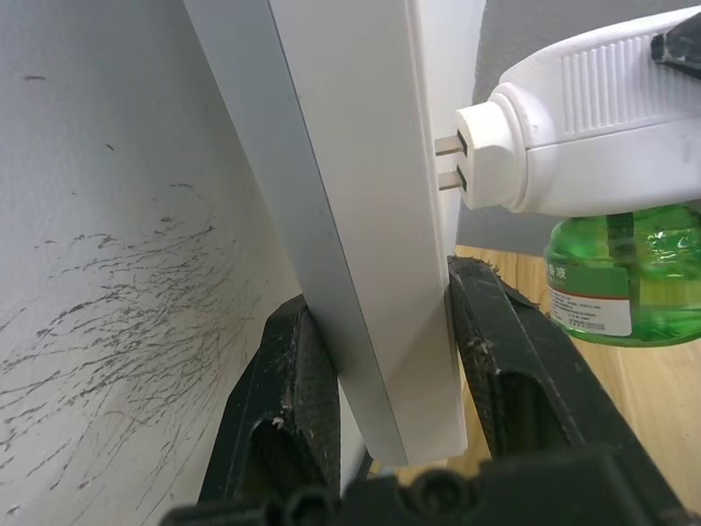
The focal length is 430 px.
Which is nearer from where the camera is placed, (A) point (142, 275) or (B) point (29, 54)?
(B) point (29, 54)

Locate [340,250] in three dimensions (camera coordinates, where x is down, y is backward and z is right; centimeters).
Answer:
(-0.2, -7.4, -0.2)

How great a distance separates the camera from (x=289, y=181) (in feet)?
0.23

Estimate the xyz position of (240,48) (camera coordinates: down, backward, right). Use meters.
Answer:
(-0.030, -0.060, -0.016)

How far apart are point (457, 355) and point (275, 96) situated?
62mm

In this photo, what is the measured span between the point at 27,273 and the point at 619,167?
4.38 inches

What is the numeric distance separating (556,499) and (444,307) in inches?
1.57

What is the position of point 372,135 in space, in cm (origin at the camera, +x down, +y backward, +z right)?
(-1.9, -6.6, 0.3)

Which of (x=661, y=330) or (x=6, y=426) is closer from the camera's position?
(x=6, y=426)

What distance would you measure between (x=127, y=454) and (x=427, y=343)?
66mm

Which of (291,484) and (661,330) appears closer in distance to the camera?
(291,484)

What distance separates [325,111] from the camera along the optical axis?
0.06m

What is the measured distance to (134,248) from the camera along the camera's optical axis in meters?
0.08

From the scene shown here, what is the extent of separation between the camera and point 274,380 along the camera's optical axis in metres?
0.07

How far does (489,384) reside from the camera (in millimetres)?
62

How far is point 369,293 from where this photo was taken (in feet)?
0.26

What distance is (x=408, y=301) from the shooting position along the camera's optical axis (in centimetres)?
8.1

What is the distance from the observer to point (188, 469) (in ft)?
0.35

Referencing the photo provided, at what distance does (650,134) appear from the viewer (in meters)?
0.09
